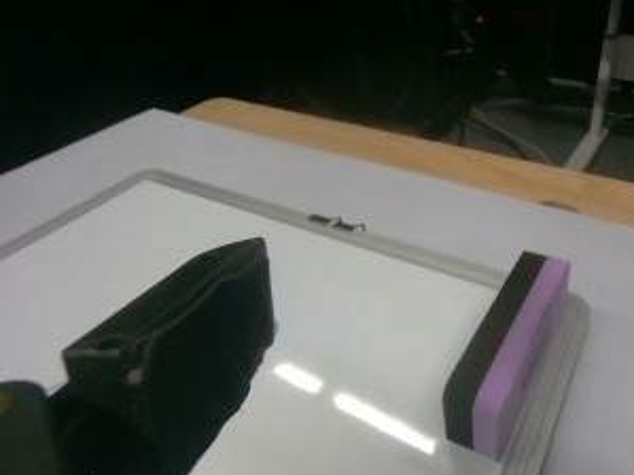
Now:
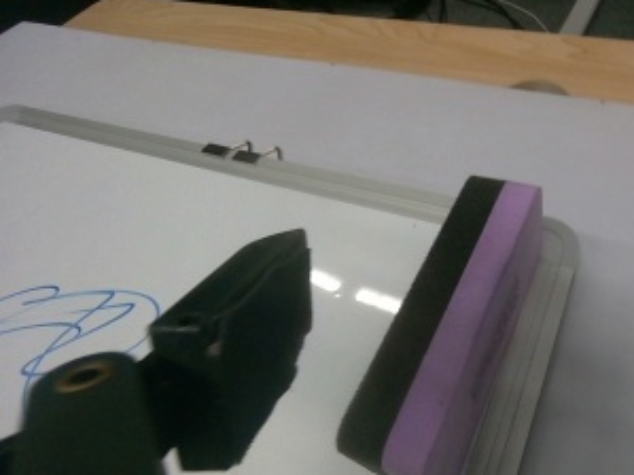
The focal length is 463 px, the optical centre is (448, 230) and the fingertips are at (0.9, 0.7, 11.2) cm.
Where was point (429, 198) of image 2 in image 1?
[483, 270]
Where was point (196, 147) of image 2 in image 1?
[303, 215]
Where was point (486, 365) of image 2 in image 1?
[532, 369]
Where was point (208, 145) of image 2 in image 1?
[313, 215]
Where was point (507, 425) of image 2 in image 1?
[539, 420]
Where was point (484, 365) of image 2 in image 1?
[531, 368]
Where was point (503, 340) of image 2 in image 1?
[541, 358]
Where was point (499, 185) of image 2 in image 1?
[543, 258]
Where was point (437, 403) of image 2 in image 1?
[509, 374]
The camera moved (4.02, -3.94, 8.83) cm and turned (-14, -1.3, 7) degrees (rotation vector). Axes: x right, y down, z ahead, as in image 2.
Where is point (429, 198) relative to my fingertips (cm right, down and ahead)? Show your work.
In image 1: (483, 270)
Lens distortion: small
Corrected for the turn = (483, 270) rotated by (14, 1.3, -7) degrees = (492, 151)
Parallax in x = 492 − 429 = 63 px
Pixels from centre = 492 − 448 = 44 px
Depth = (focal length × move right − pixels from centre × move ahead) ÷ parallax = (463 × 4.02 − 44 × 8.83) ÷ 63 = (1861.26 − 388.52) ÷ 63 = 1472.74 ÷ 63 = 23.4 cm
Right of the camera = (x − centre x) × depth ÷ focal length = (429 − 448) × 23.4 ÷ 463 = -1.0 cm
Down from the camera = (y − centre y) × depth ÷ focal length = (198 − 230) × 23.4 ÷ 463 = -1.6 cm
Offset = (right, down, depth) − fingertips = (-1.0, -1.6, 23.4) − (0.9, 0.7, 11.2) = (-1.9, -2.3, 12.2) cm
If I closed now, would that point be between the fingertips? no
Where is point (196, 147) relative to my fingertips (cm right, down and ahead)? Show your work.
In image 1: (303, 215)
Lens distortion: small
Corrected for the turn = (303, 215) rotated by (14, 1.3, -7) degrees = (302, 117)
Parallax in x = 302 − 196 = 106 px
Pixels from centre = 302 − 448 = -146 px
Depth = (focal length × move right − pixels from centre × move ahead) ÷ parallax = (463 × 4.02 − (-146) × 8.83) ÷ 106 = (1861.26 − (-1289.18)) ÷ 106 = 3150.44 ÷ 106 = 29.7 cm
Right of the camera ≈ -16.4 cm
Down from the camera ≈ -5.4 cm
Offset = (right, down, depth) − fingertips = (-16.4, -5.4, 29.7) − (0.9, 0.7, 11.2) = (-17.3, -6.1, 18.5) cm
If I closed now, would that point be between the fingertips? no
